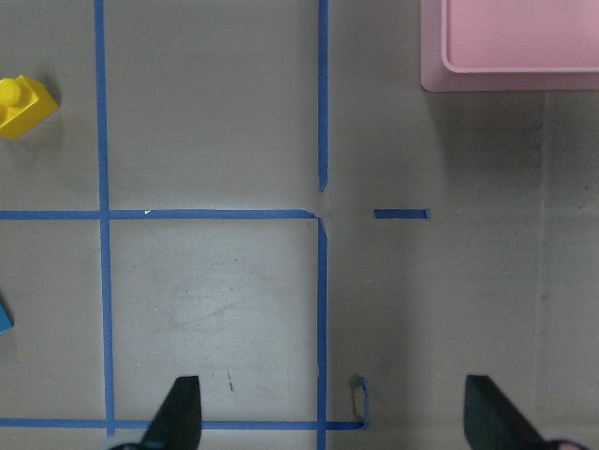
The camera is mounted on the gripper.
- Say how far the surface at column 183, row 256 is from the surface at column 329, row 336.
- 7 inches
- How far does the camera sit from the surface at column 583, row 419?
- 19 inches
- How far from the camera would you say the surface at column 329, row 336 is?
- 19 inches
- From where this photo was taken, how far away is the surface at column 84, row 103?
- 18 inches
